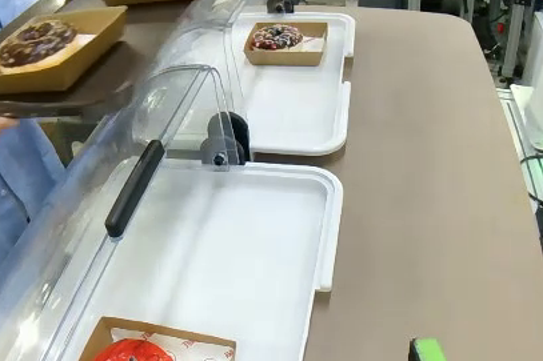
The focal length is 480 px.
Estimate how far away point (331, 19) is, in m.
0.888
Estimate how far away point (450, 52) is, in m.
0.813
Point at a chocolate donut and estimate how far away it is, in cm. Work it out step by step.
Pixel: (279, 35)
Endpoints: (254, 37), (302, 37)
Apparent size = 302 - 254 = 48 px
Actual size ≈ 8.6 cm
Depth = focal length × actual size / apparent size = 480 × 8.6 / 48 = 86.0 cm
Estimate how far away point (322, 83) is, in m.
0.758
